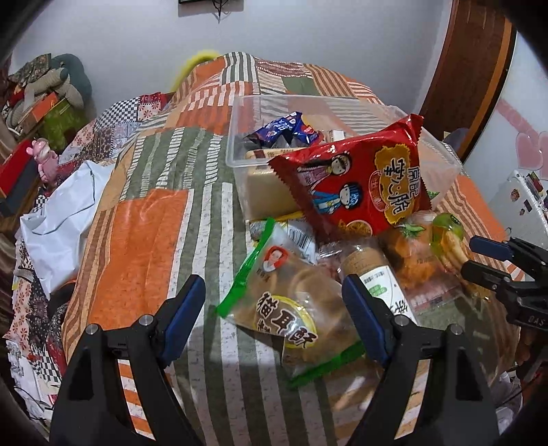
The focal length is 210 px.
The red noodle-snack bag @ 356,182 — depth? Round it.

Depth: 5 inches.

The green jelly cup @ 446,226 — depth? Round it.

Depth: 6 inches.

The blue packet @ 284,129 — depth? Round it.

Depth: 9 inches.

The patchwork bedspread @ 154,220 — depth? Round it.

Depth: 8 inches.

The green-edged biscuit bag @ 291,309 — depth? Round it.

Depth: 4 inches.

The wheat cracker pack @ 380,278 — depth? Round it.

Depth: 5 inches.

